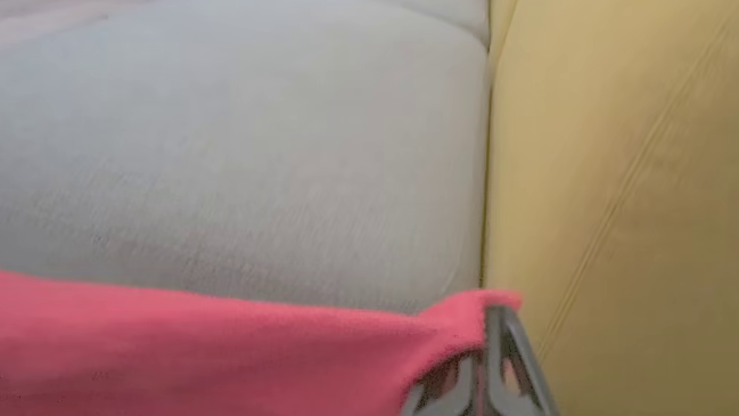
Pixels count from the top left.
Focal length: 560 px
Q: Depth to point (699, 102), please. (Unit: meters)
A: 0.289
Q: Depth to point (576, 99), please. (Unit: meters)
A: 0.416
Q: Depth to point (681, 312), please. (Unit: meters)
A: 0.328
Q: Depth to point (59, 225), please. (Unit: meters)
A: 0.460
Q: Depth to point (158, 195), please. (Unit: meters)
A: 0.483
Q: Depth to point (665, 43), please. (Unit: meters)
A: 0.312
